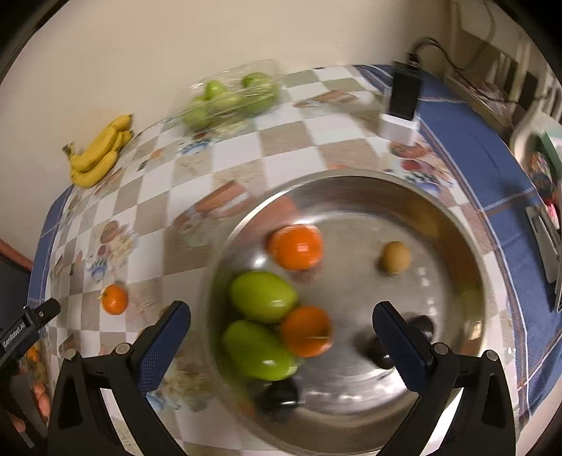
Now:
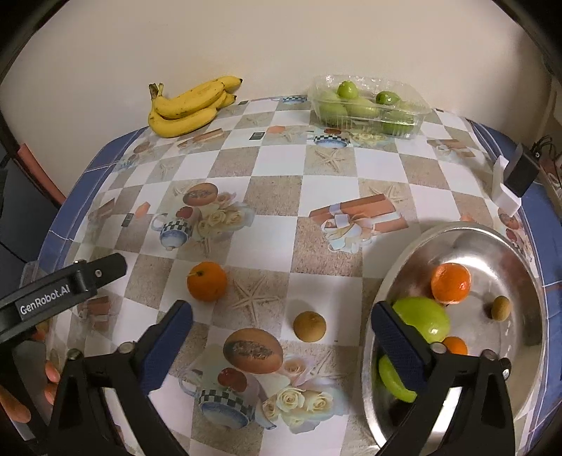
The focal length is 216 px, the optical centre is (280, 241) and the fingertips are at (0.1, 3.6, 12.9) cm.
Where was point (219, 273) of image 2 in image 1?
[119, 291]
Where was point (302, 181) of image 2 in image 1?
[169, 195]
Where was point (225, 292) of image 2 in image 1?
[128, 304]
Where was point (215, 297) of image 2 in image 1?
[121, 310]
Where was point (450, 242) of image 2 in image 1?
[297, 202]
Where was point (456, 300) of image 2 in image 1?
[301, 263]
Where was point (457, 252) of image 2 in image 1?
[313, 210]
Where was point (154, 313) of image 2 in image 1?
[98, 334]
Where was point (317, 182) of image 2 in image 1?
[179, 192]
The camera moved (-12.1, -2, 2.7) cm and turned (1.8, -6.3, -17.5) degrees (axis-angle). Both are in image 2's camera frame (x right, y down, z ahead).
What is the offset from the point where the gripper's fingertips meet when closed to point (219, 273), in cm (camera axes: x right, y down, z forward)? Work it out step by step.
In image 1: (119, 291)
Lens distortion: too large to triangulate
Depth ≈ 18.3 cm
Right of the camera ≈ -5.3 cm
Down from the camera ≈ 2.8 cm
From the fingertips = (right, down, depth) - fingertips = (-5.3, 2.8, 18.3) - (0.1, 3.6, 12.9) = (-5.4, -0.8, 5.4) cm
Between the fingers? no
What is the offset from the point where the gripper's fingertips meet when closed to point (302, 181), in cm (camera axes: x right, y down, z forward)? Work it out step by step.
In image 1: (169, 195)
Lens distortion: too large to triangulate
Depth ≈ 24.6 cm
Right of the camera ≈ 2.6 cm
Down from the camera ≈ -7.0 cm
From the fingertips = (right, down, depth) - fingertips = (2.6, -7.0, 24.6) - (0.1, 3.6, 12.9) = (2.5, -10.6, 11.7) cm
Between the fingers? no
